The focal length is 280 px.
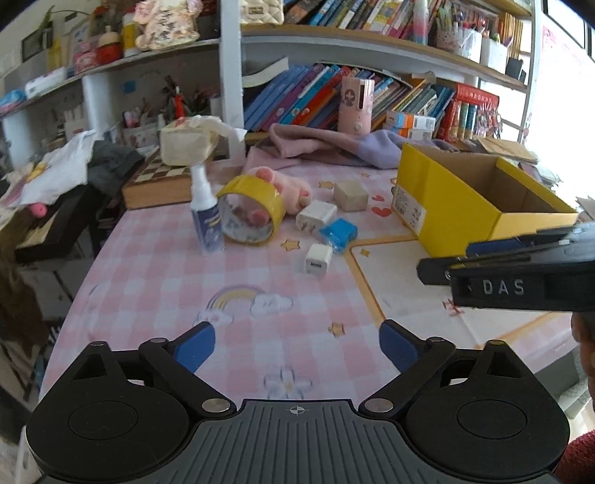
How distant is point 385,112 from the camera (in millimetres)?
674

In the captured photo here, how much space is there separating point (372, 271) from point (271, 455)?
0.30m

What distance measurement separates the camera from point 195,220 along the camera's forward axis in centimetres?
30.9

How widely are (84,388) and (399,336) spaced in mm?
120

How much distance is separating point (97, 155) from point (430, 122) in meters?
0.86

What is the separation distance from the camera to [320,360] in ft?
0.77

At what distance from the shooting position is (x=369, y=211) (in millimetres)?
440

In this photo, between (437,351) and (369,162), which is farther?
(369,162)

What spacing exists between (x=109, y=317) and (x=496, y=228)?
16.71 inches

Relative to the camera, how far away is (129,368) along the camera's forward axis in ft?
0.26

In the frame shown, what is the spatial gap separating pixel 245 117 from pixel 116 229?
44.2 centimetres

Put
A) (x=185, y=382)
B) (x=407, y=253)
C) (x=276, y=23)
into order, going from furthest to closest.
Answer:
(x=276, y=23)
(x=407, y=253)
(x=185, y=382)

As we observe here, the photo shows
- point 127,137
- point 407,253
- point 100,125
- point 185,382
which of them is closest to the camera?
point 185,382

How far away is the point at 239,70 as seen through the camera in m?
0.50

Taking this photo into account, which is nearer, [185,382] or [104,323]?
[185,382]

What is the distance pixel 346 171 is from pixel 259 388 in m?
0.48

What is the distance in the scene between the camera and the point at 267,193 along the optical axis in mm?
328

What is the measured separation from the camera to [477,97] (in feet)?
2.22

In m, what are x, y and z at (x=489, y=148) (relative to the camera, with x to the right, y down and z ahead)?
(0.507, -0.288, 0.573)

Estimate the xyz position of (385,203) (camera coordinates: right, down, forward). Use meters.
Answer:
(0.151, -0.092, 0.462)

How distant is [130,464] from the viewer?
0.04 meters

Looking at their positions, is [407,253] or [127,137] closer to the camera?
[407,253]

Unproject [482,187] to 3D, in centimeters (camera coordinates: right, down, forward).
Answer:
(36.2, -13.7, 44.8)
